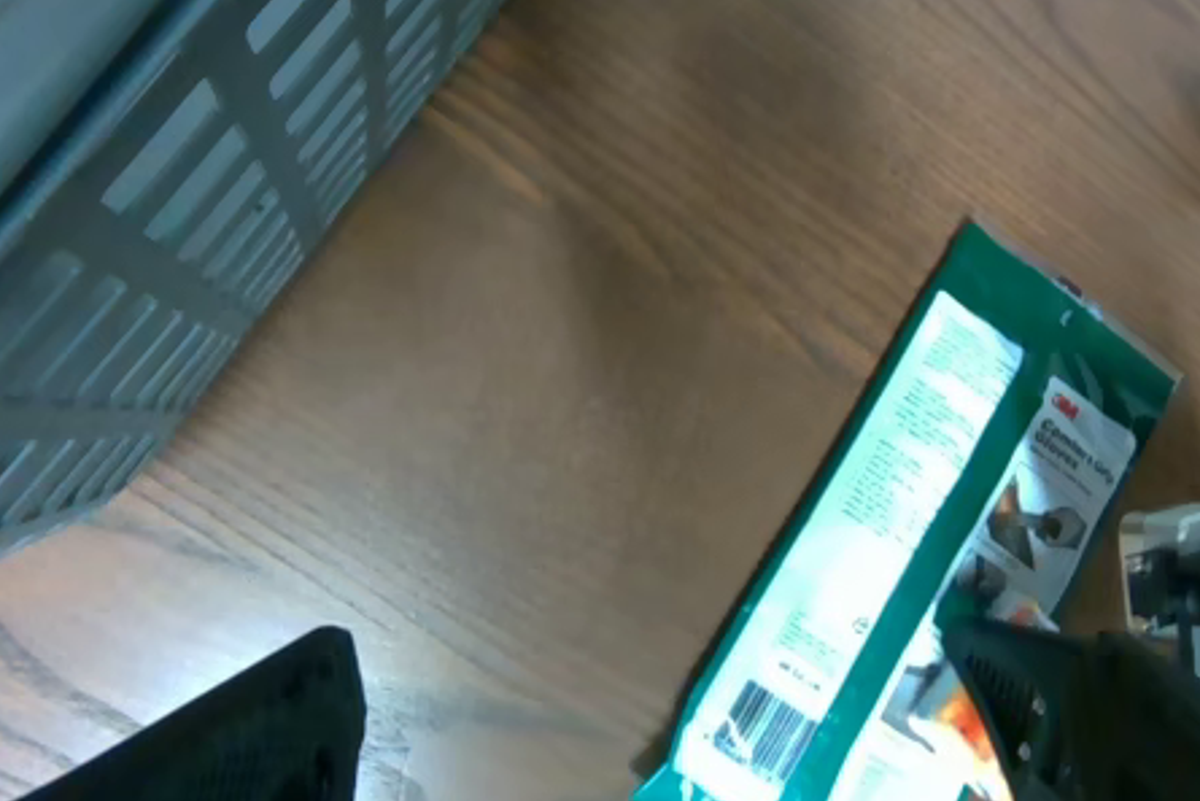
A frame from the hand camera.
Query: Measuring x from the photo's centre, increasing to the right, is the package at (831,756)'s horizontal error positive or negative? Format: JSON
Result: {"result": "positive"}
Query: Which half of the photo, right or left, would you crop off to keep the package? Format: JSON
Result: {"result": "left"}
